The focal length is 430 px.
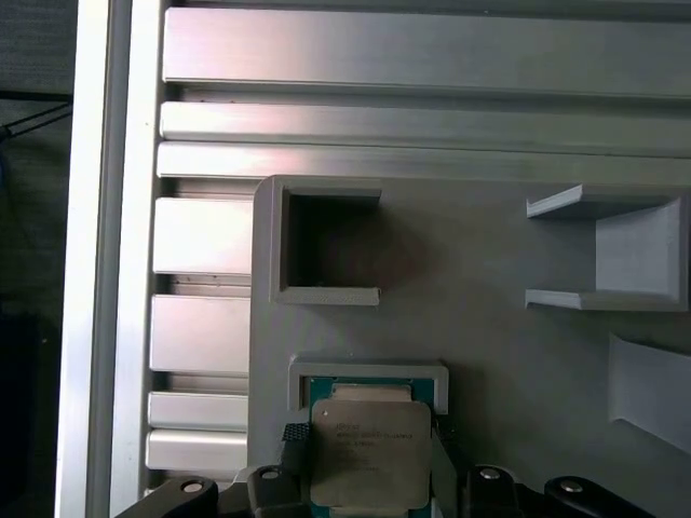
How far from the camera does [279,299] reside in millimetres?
129

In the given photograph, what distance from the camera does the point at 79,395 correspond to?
175 mm

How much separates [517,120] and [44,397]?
1.22m

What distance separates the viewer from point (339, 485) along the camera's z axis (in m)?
0.15

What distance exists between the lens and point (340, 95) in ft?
0.59

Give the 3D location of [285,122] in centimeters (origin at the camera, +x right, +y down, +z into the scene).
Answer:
(-2.4, -5.8, 17.7)

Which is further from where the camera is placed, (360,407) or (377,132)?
(377,132)

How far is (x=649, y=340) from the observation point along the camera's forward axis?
16.6 cm

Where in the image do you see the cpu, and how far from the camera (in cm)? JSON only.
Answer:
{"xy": [370, 453], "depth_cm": 14.8}

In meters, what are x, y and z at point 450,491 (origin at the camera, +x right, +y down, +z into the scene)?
(0.029, 0.062, 0.116)

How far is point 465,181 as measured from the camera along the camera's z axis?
0.17 meters

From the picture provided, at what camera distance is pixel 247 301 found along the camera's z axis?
175 millimetres

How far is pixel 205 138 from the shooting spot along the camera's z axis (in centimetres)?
17.8

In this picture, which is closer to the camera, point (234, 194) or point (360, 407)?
point (360, 407)

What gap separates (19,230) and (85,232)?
111.1cm

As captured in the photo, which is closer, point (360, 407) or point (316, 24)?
point (360, 407)

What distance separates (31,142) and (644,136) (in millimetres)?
1279

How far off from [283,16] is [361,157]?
2.65 inches
